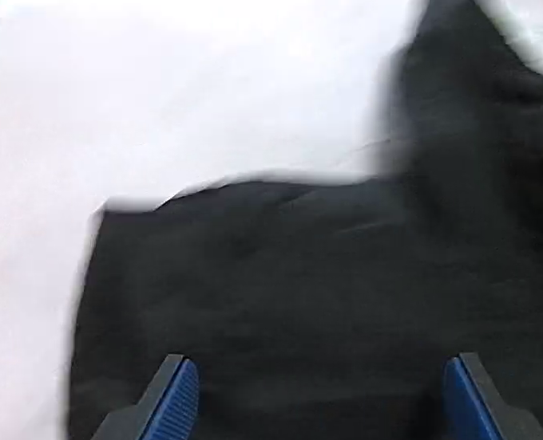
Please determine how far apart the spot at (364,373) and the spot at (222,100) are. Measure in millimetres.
Approximately 200 mm

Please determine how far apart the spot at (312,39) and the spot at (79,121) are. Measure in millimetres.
Approximately 200 mm

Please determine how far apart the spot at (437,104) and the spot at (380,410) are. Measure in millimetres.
Approximately 187 mm

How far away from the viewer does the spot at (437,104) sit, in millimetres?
Approximately 261 mm

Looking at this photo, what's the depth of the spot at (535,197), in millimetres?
Approximately 242 mm

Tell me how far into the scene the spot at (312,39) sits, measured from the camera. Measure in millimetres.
Approximately 366 mm

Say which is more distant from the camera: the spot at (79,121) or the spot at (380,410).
The spot at (79,121)

